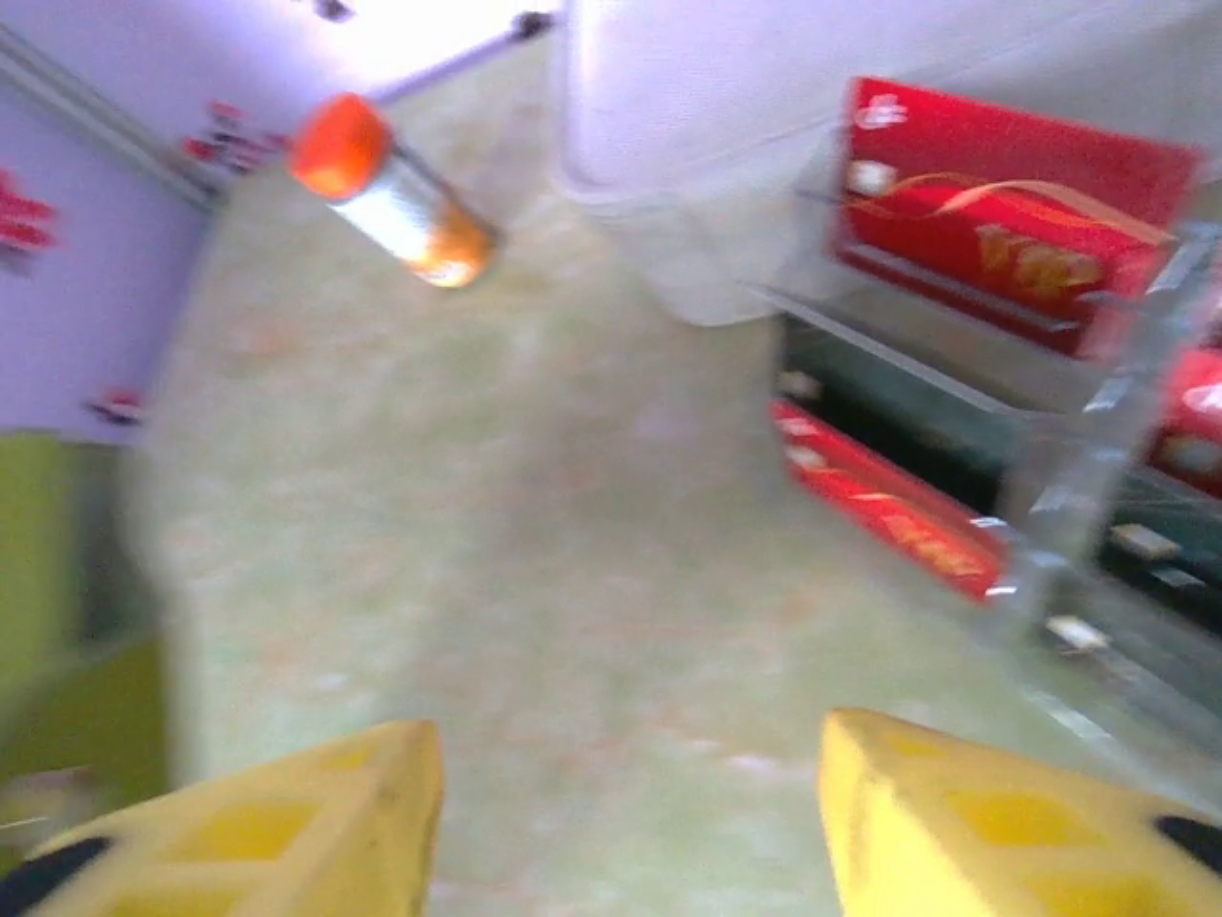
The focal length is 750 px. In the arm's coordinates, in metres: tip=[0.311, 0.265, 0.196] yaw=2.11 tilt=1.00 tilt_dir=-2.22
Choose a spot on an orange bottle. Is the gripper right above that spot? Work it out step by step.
Orange bottle: pixel (350, 161)
Where the gripper would land: (928, 792)
Gap right in the picture ≈ -0.191 m
Gap up in the picture ≈ 0.289 m
Picture right, in the arm's axes = (cos(yaw), sin(yaw)) = (cos(2.11), sin(2.11)) = (-0.513, 0.858)
Picture up, in the arm's axes = (-sin(yaw), cos(yaw)) = (-0.858, -0.513)
Move = gap right × picture right + gap up × picture up = -0.191 × (-0.513, 0.858) + 0.289 × (-0.858, -0.513) = (-0.150, -0.312) m
Goal = tip + move = (0.311, 0.265) + (-0.150, -0.312) = (0.161, -0.047) m
Distance to move = √((-0.150)² + (-0.312)²) = 0.346 m
Lined up (within 0.02 m)? 0.346 ≥ 0.02, so no
